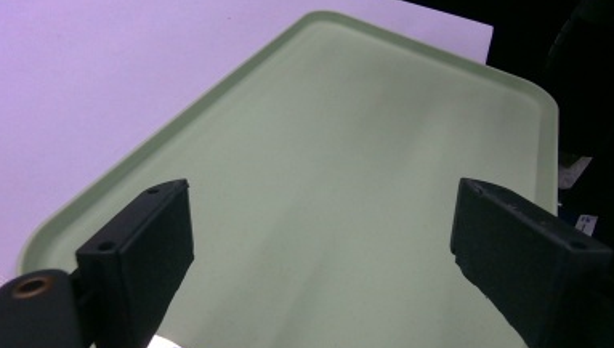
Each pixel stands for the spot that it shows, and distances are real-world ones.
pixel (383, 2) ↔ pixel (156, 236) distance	0.49 meters.
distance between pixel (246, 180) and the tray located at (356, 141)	0.10 meters.
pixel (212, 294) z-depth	0.19 meters.
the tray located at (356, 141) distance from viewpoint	0.29 meters.
